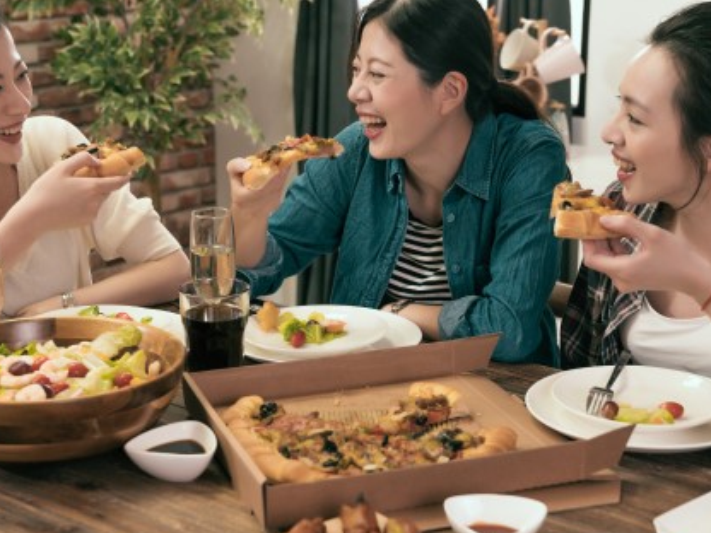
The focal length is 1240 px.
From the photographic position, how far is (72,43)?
4.37 m

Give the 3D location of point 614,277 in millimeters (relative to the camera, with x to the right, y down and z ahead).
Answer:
(394, 17, 1888)

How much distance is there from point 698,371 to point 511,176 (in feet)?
1.93

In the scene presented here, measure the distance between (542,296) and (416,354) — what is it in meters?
0.53

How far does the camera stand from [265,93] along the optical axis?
527 centimetres

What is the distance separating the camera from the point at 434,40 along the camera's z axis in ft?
8.07

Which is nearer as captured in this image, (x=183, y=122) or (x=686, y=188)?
(x=686, y=188)

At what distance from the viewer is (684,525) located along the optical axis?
1440 mm

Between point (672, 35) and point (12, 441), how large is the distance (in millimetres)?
1230

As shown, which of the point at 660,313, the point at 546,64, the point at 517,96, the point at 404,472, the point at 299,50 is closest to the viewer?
the point at 404,472

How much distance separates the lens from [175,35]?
4.44 metres

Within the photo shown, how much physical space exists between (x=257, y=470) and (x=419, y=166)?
4.19 feet

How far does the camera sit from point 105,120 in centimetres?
428

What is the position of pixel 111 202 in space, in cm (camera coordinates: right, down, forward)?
(-51, -13, 260)

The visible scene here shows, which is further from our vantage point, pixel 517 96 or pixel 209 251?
pixel 517 96

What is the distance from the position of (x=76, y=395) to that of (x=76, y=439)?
57mm

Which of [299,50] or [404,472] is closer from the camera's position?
[404,472]

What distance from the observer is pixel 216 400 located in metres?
1.76

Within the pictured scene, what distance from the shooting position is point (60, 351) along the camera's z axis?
5.85 ft

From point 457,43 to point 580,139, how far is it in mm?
2132

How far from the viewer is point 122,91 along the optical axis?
171 inches

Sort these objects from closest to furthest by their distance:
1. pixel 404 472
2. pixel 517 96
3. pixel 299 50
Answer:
pixel 404 472, pixel 517 96, pixel 299 50

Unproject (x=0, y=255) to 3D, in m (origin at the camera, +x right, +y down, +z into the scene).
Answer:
(-0.61, -0.02, 2.13)
